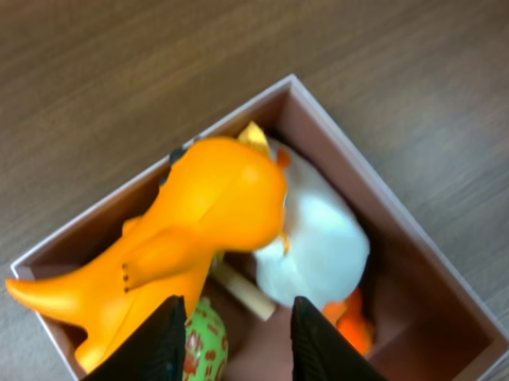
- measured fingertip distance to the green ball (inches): 5
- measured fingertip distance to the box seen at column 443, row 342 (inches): 7
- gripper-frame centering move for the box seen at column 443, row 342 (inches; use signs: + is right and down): [5, 4]
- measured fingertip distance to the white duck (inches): 5
